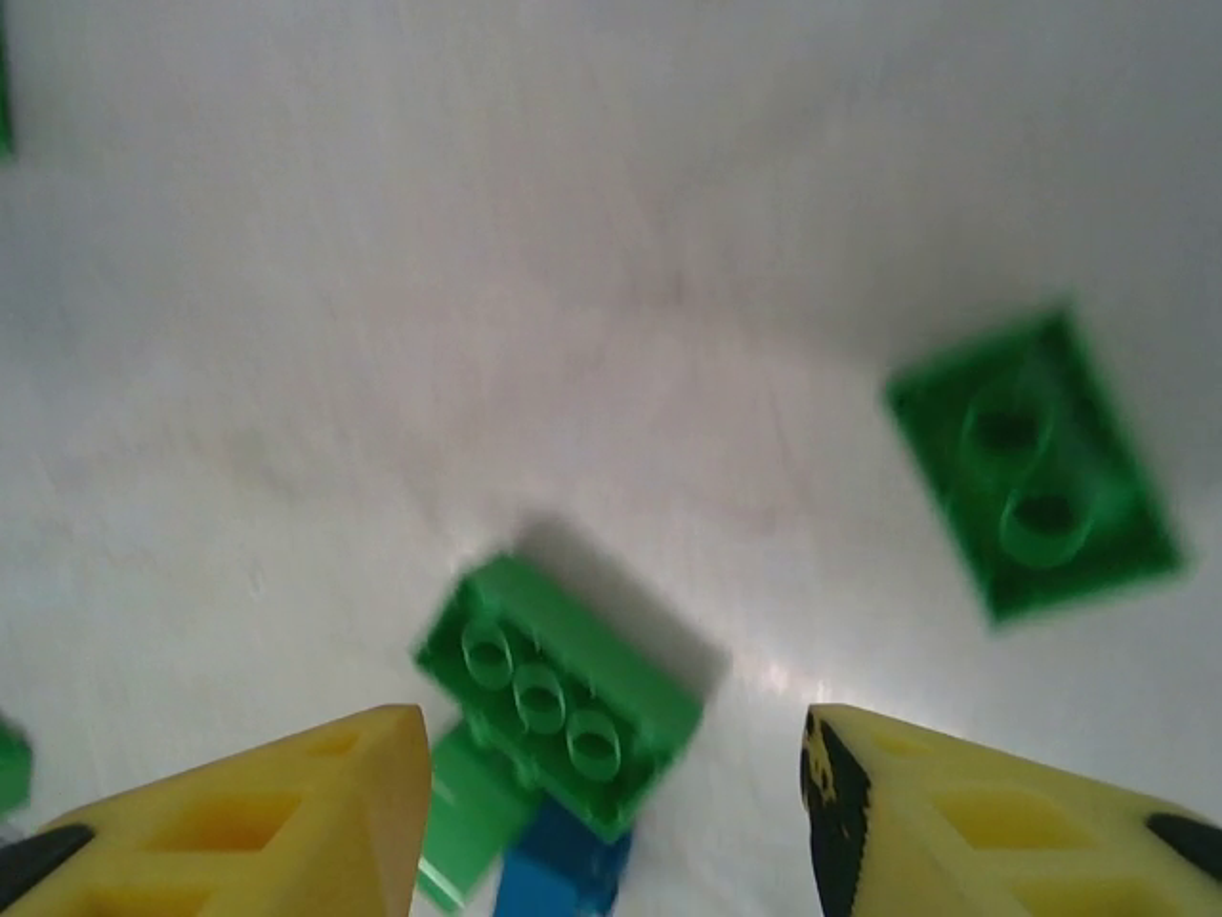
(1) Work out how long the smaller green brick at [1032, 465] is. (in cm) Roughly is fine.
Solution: 5 centimeters.
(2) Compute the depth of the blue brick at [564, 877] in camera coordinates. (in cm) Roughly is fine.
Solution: 17 centimeters.
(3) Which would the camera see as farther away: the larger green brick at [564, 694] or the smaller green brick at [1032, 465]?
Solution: The larger green brick.
